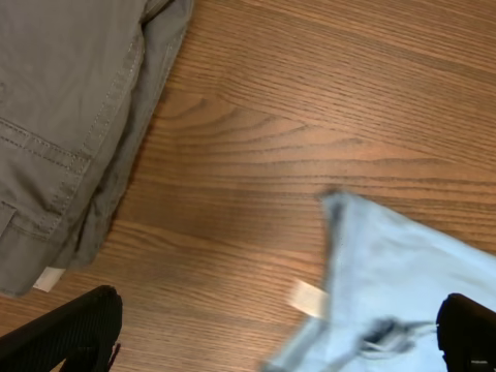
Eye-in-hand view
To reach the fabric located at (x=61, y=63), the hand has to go left.
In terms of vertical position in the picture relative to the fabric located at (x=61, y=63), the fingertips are further down.
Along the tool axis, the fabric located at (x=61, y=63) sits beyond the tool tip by 14 centimeters.
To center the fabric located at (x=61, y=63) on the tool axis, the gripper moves 13 centimeters to the left and 5 centimeters up.
